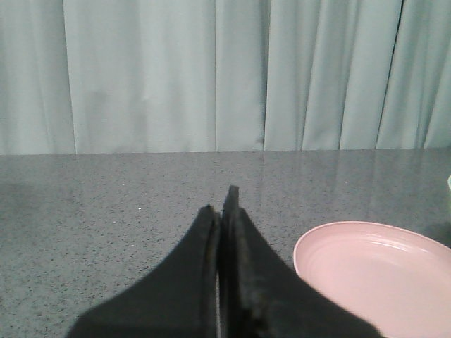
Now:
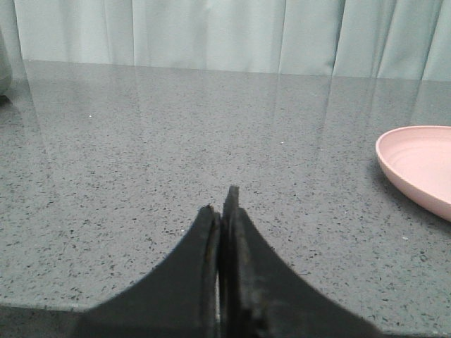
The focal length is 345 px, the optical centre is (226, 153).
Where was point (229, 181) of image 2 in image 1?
hidden
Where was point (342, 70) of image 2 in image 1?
[271, 146]
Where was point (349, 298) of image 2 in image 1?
out of view
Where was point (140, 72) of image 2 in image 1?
[82, 162]
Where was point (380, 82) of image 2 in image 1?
[304, 153]
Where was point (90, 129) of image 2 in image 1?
[32, 251]
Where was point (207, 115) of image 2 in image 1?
[148, 218]
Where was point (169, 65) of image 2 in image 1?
[111, 151]
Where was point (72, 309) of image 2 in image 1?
out of view
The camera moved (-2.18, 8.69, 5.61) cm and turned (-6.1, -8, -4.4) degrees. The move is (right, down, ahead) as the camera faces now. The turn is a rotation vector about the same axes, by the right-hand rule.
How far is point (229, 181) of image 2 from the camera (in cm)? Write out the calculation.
Match in image 1: hidden, so can't triangulate
Depth ≈ 31.3 cm
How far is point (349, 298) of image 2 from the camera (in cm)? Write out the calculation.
Match in image 1: out of view, so can't triangulate
Depth ≈ 19.7 cm
